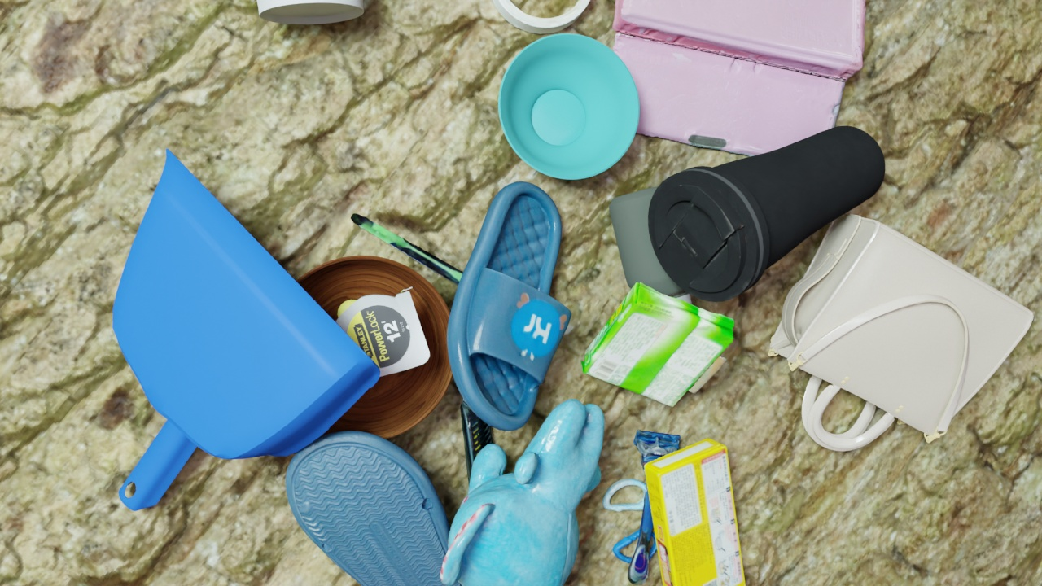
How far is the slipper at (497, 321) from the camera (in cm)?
60.9
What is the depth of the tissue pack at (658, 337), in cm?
64.6
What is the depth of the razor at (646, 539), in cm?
67.5
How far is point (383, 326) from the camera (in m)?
0.56
